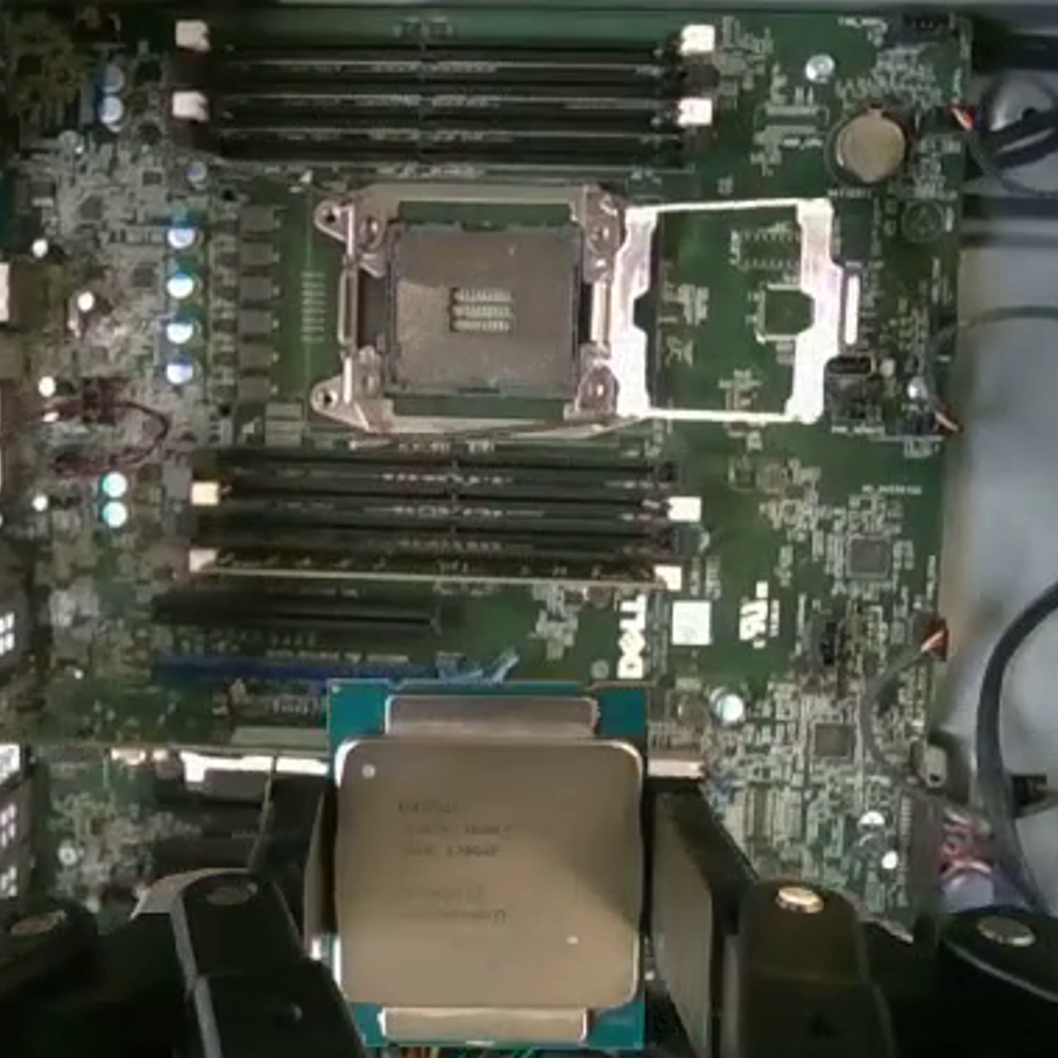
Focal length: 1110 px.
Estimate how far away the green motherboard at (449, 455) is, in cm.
34.5
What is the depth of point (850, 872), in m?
0.348
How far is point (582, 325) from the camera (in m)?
0.337
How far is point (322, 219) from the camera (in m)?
0.339
